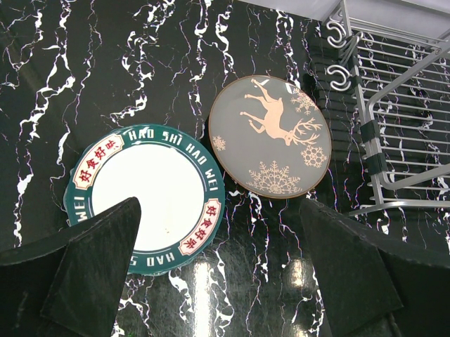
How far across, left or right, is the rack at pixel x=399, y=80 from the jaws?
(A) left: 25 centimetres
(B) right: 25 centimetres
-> B
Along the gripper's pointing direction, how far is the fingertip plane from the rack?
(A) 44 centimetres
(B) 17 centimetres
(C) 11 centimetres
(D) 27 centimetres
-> D
